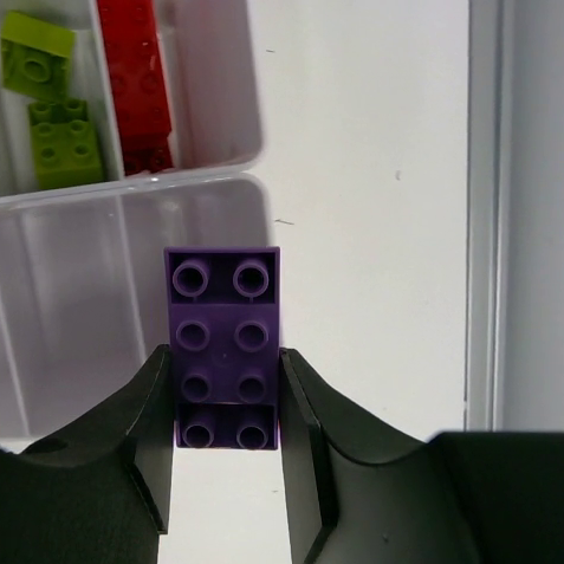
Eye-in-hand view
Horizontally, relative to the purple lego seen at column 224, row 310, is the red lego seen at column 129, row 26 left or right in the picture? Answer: Left
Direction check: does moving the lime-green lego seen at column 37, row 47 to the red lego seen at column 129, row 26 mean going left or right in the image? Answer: Right
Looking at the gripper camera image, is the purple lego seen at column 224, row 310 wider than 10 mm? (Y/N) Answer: Y
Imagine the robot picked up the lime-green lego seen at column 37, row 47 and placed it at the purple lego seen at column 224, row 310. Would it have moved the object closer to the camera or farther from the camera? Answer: Closer
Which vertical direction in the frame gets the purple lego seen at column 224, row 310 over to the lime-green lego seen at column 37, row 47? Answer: Up
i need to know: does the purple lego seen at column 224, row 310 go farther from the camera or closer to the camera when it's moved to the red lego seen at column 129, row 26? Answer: Farther
